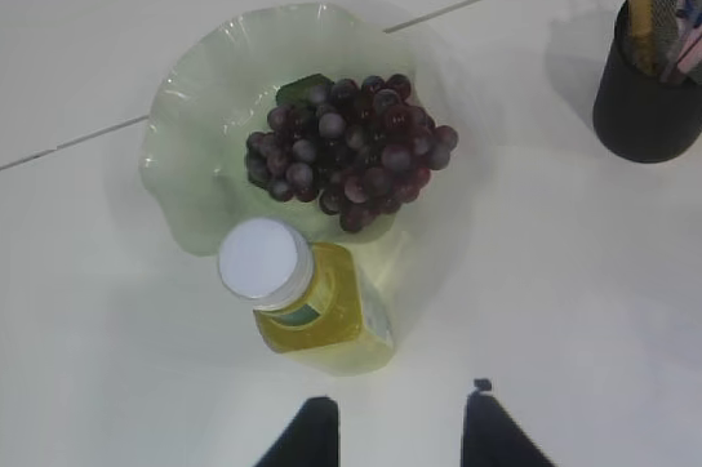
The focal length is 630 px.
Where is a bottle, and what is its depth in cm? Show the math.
Location: (319, 312)
Edges: (261, 330), (354, 264)
Span in pixels = √((354 - 261)² + (330 - 264)²) = 114 px
True span ≈ 6.3 cm
Depth = focal length × true span / span in pixels = 630 × 6.3 / 114 = 34.8 cm
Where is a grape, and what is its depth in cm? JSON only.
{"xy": [396, 159], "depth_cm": 40.1}
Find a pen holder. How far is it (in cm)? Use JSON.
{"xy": [649, 120], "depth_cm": 42.1}
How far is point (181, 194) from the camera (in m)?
0.490
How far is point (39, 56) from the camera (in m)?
0.606
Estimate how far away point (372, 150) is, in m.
0.416
